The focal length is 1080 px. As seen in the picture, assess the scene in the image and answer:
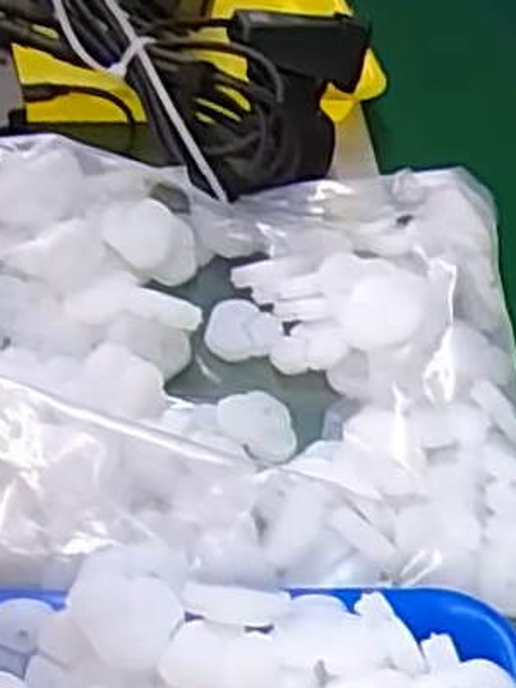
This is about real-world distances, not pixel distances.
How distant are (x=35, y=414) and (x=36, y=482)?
27 mm

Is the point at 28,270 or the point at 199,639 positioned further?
the point at 28,270

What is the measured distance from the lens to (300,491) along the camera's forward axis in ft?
1.413

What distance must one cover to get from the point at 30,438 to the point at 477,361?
0.213 m

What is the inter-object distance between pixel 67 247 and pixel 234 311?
0.085 m

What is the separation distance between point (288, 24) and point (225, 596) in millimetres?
382

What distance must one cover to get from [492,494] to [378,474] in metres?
0.047

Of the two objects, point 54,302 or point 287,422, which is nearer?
point 287,422

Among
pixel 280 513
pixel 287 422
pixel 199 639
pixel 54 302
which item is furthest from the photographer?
pixel 54 302

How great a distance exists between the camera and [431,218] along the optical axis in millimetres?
548

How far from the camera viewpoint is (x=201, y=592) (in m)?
0.353

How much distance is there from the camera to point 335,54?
63.6 cm

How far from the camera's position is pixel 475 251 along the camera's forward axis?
1.741 ft

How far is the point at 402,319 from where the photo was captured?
0.495m

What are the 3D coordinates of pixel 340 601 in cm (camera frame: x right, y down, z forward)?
(2.9, 8.9, 36.7)

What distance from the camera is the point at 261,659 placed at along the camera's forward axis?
33.5 centimetres

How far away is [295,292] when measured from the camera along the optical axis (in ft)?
1.744

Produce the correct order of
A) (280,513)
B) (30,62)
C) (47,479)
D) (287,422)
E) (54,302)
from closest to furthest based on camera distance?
1. (47,479)
2. (280,513)
3. (287,422)
4. (54,302)
5. (30,62)

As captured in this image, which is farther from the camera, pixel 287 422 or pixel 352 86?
pixel 352 86

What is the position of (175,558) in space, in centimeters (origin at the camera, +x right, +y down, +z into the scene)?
(-2.8, 7.4, 36.7)

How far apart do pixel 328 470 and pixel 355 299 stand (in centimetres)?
10.4

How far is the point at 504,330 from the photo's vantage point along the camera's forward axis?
0.528 meters

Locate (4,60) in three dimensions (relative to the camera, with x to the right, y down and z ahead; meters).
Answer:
(-0.133, -0.146, 0.598)
